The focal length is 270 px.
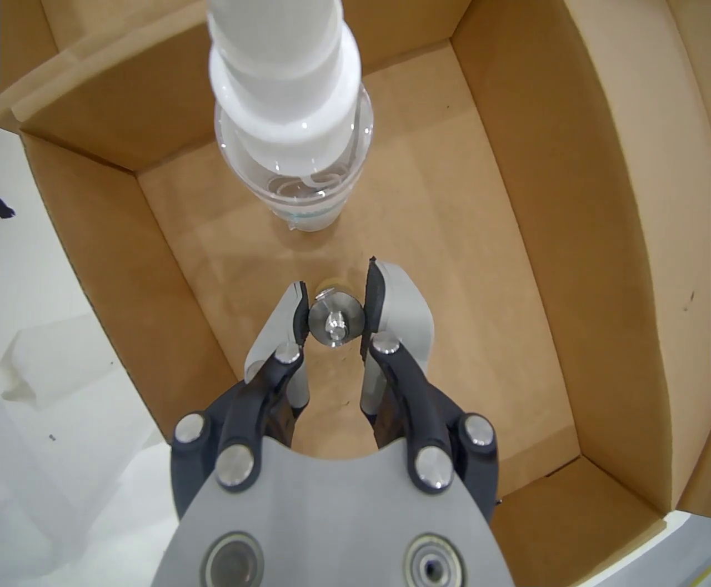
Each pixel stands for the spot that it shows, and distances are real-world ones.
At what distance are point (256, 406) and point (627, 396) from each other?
0.20 metres

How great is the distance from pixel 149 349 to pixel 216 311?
5.1 centimetres

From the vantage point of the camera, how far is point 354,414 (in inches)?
6.87

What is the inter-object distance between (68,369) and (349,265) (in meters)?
0.20

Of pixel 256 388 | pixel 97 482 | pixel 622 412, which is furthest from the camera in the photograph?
pixel 97 482

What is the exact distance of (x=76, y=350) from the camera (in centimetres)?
16.2

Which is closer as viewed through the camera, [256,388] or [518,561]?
[256,388]

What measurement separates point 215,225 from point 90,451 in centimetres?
18.2

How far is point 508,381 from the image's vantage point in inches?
7.11

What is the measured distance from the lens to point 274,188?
0.07 meters

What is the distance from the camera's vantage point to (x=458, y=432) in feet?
0.23

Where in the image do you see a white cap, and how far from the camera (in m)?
(289, 106), 0.043 m

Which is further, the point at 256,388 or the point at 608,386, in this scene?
the point at 608,386

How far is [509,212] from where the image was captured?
0.17 metres

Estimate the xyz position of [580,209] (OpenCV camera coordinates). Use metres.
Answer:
(0.117, -0.037, 0.127)

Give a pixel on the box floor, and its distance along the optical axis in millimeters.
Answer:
(455, 312), 171 millimeters

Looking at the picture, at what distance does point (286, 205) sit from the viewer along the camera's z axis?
0.253 feet

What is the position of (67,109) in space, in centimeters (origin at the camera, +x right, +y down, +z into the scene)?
(-10.6, -6.6, 9.0)

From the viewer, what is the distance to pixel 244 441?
61 mm
